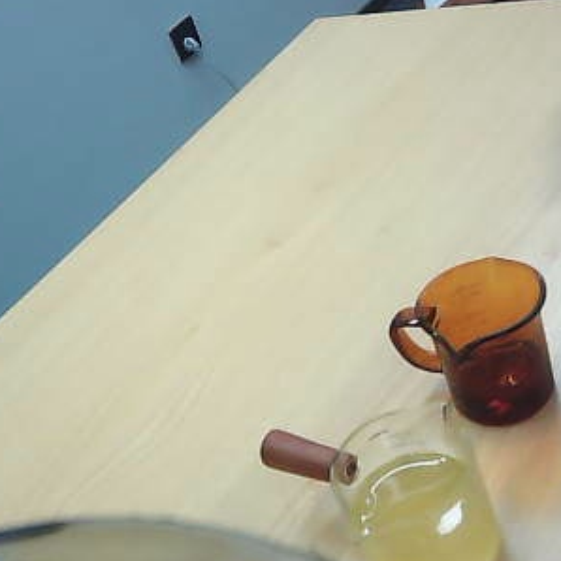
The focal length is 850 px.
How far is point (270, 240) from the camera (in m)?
0.61
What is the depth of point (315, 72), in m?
0.80
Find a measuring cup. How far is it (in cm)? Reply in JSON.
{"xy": [480, 307], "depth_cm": 42.0}
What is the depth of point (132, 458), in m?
0.50
